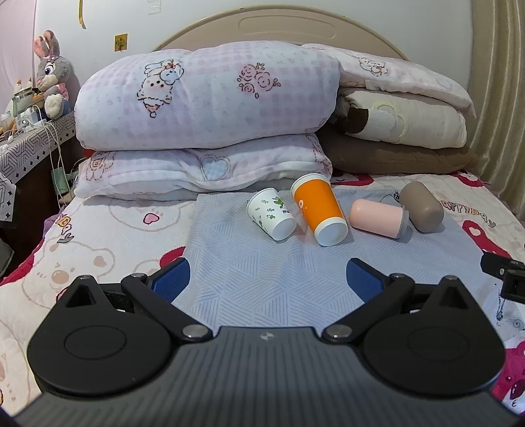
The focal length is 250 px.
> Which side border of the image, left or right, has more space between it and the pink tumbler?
Left
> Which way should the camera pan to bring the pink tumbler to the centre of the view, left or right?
Right
